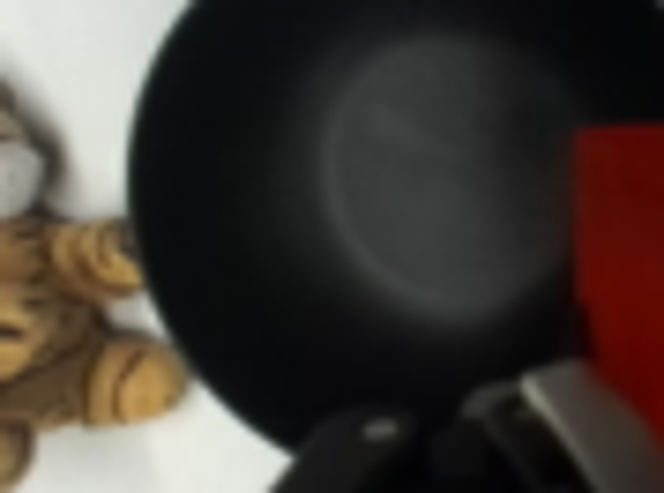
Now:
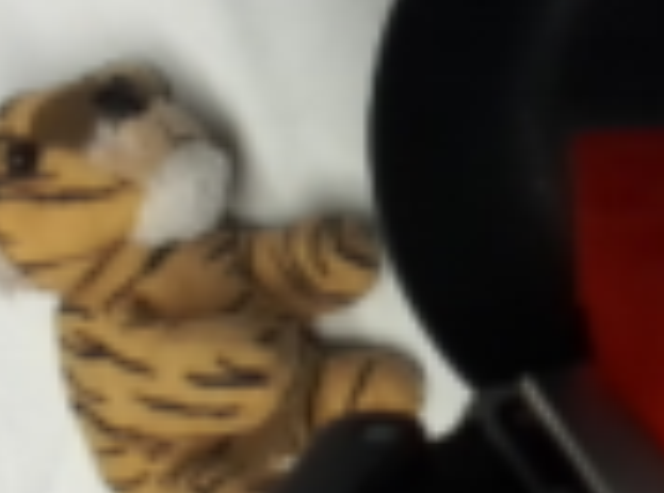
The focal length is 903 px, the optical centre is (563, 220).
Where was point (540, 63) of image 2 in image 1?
[314, 118]
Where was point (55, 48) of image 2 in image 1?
out of view
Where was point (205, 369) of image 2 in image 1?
out of view
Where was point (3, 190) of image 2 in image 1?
out of view
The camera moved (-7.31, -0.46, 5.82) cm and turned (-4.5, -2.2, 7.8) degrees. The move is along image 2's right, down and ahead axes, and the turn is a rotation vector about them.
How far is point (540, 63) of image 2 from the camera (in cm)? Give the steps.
Same point in image 1: (314, 118)
Lens distortion: small
Corrected for the turn = (314, 118) rotated by (4.5, 2.2, -7.8) degrees = (332, 80)
Parallax in x = 332 − 540 = -208 px
Pixels from centre = 332 − 563 = -231 px
Depth = (focal length × move right − pixels from centre × move ahead) / parallax = (903 × (-7.31) − (-231) × 5.82) / (-208) = (-6600.93 − (-1344.42)) / (-208) = -5256.51 / (-208) = 25.3 cm
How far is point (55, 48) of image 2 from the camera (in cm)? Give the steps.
Same point in image 1: out of view, so can't triangulate
Depth ≈ 25.9 cm
